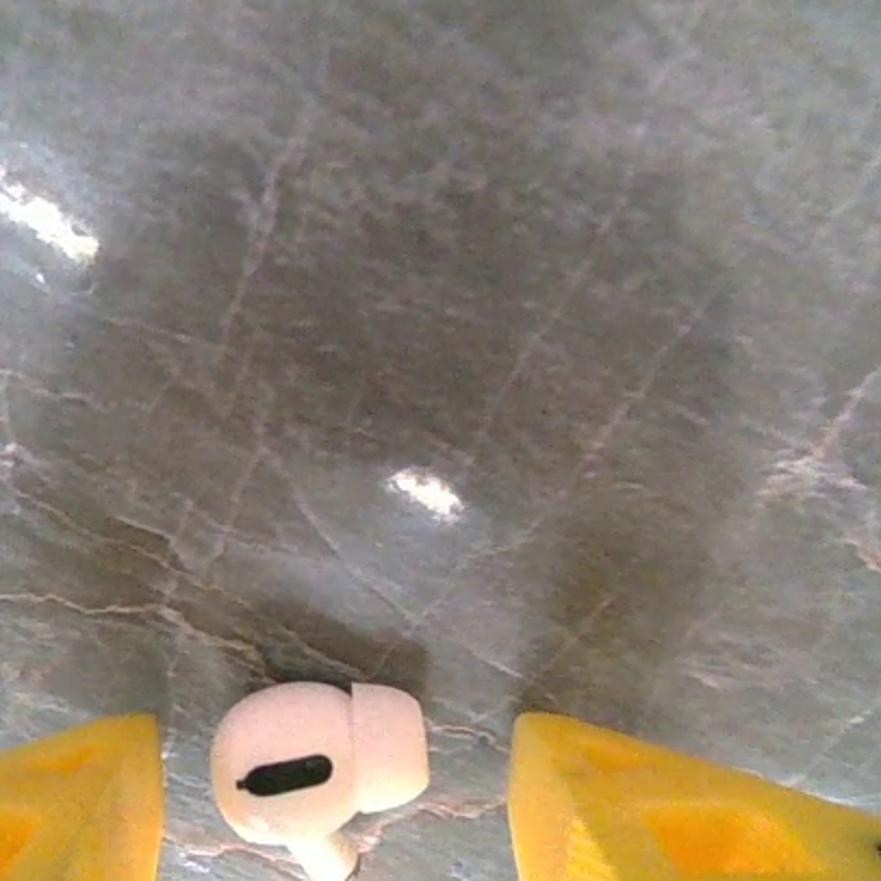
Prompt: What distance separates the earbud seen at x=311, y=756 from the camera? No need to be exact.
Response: 8 centimeters.

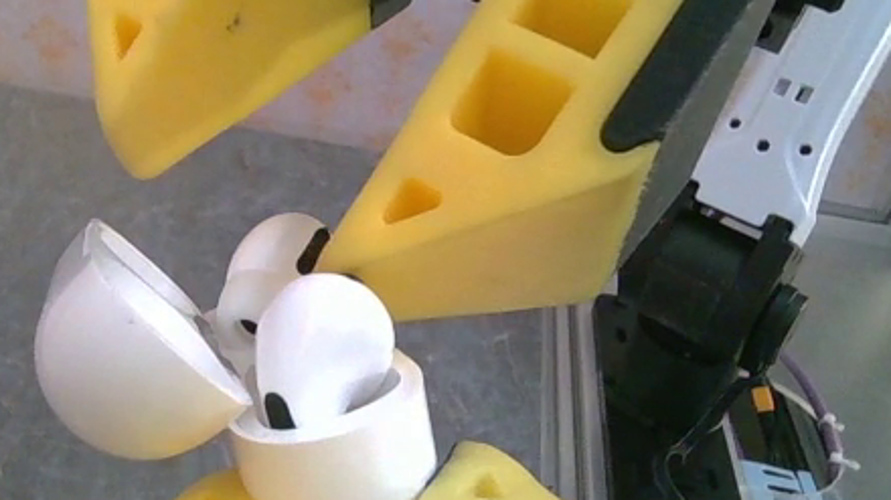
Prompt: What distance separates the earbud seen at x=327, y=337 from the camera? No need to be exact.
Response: 8 centimeters.

